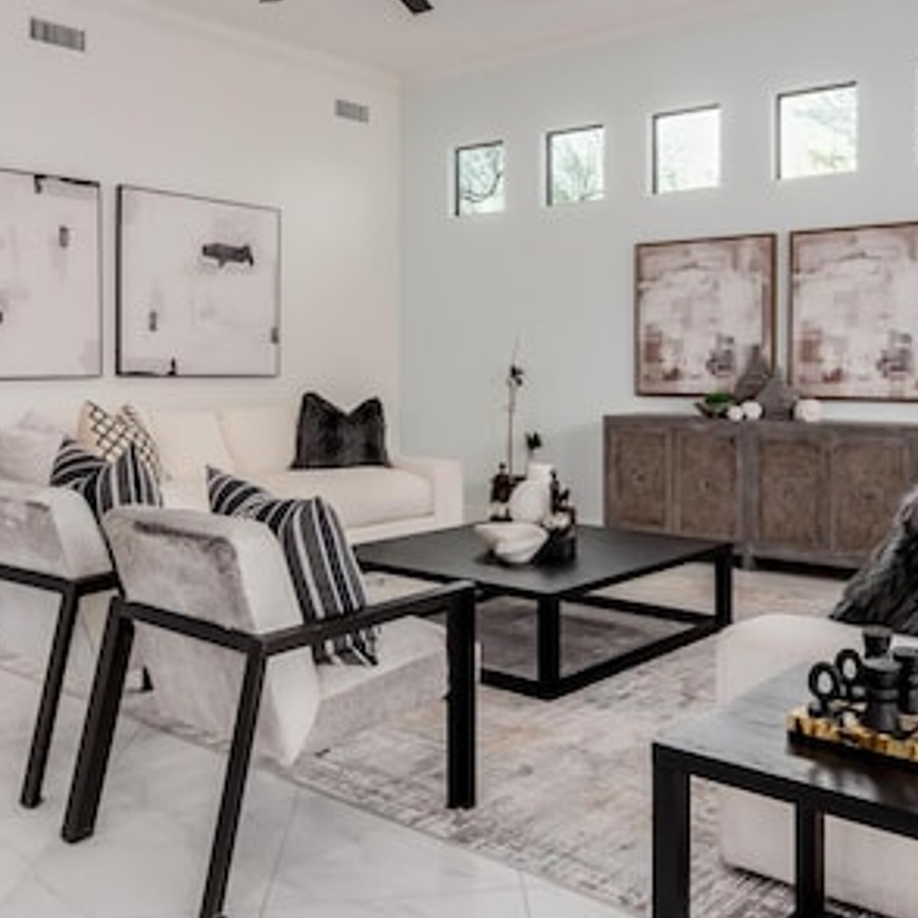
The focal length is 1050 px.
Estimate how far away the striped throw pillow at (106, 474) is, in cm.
310.2
